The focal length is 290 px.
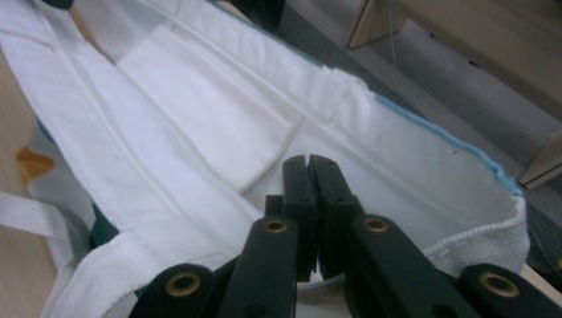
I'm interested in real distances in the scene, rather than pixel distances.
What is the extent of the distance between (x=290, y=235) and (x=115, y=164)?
0.175m

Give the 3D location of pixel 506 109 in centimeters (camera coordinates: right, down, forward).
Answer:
(144.9, -31.6, 182.9)

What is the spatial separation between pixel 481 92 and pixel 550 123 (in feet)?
1.503

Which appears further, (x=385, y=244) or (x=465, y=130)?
(x=465, y=130)

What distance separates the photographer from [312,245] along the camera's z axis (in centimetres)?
7.5

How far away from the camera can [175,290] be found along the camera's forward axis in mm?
54

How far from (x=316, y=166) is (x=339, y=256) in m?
0.031

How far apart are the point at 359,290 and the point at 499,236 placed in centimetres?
4.4

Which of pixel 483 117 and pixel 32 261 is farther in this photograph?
pixel 483 117

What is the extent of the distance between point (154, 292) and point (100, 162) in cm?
17.2

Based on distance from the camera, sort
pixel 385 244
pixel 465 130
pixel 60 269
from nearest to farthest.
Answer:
pixel 385 244, pixel 60 269, pixel 465 130

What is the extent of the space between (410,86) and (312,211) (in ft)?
6.301

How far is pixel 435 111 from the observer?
1675 mm

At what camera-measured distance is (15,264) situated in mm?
272

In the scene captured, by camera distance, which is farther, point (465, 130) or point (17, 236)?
point (465, 130)

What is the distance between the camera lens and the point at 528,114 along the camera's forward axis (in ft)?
6.048

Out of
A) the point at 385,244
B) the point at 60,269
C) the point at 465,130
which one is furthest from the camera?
the point at 465,130

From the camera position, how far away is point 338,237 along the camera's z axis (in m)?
0.074

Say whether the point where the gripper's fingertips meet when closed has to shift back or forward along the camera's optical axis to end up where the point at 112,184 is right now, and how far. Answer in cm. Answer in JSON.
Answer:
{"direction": "forward", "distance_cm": 7.2}

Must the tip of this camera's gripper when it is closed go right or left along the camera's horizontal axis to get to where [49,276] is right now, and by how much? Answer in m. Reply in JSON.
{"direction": "left", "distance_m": 0.229}

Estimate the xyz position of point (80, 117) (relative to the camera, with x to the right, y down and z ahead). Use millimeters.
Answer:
(-147, -30, 210)

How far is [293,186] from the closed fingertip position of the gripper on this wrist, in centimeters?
2.9

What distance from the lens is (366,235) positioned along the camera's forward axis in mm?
63

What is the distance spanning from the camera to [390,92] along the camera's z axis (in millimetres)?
1701

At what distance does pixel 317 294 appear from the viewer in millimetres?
76

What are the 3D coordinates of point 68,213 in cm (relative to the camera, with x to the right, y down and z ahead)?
(-20.1, 5.2, 27.1)

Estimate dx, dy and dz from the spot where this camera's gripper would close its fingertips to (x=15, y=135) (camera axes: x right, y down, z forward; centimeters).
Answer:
(-32.6, -3.4, 23.0)
